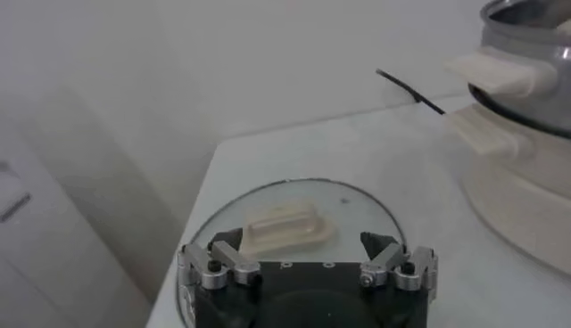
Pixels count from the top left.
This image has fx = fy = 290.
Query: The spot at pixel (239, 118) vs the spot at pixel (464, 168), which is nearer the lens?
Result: The spot at pixel (464, 168)
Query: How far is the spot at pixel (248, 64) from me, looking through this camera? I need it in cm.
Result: Roughly 57.7 cm
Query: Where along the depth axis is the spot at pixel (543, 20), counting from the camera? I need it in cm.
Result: Roughly 32.3 cm
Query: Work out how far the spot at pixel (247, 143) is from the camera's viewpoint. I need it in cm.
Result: Roughly 63.0 cm
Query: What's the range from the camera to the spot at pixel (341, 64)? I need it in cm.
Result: Roughly 58.3 cm
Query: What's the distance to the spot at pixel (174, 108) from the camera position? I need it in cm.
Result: Roughly 62.1 cm
